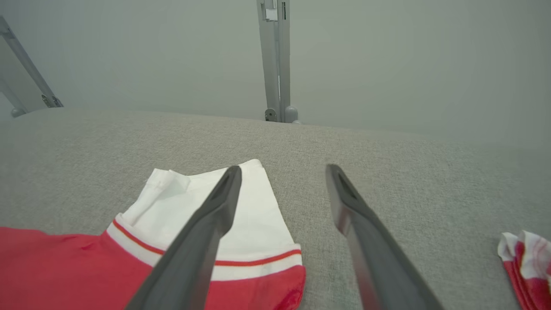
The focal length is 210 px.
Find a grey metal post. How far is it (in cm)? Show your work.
Pixel: (272, 60)
Endpoints: (262, 62), (289, 60)
Size in the image = sqrt((289 - 262)^2 + (62 - 60)^2) = 27 px
Real size ≈ 7.2 cm
Depth = focal length * real size / size in the image = 210 * 7.2 / 27 = 56.0 cm
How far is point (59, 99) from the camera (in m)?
0.878
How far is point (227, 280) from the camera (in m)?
0.153
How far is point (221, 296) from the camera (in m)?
0.145
